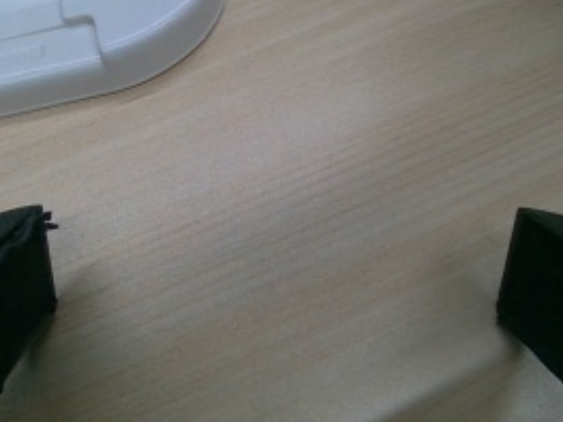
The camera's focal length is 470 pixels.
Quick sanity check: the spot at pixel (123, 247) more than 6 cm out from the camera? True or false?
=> true
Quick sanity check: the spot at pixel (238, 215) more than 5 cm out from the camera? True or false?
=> true
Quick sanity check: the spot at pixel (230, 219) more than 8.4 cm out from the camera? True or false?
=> true
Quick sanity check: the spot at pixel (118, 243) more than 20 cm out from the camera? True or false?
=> false
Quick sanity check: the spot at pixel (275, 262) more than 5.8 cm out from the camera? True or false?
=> true
